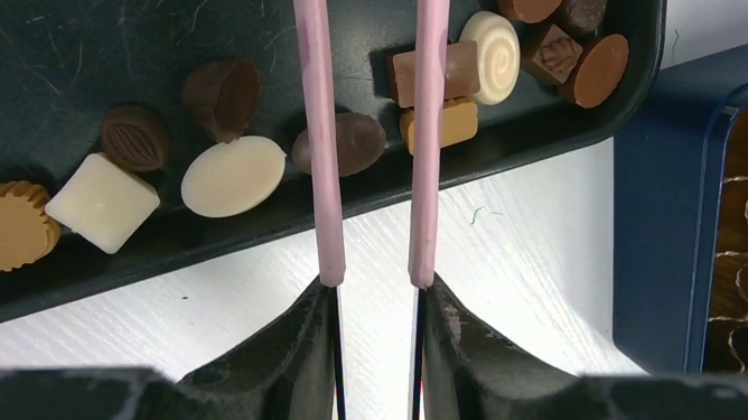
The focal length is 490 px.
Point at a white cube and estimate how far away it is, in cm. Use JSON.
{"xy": [105, 202], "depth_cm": 16.7}
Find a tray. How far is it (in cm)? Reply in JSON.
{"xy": [55, 31], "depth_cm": 16.0}
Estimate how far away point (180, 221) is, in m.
0.188
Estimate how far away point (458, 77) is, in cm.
19.9
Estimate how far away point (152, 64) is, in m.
0.173
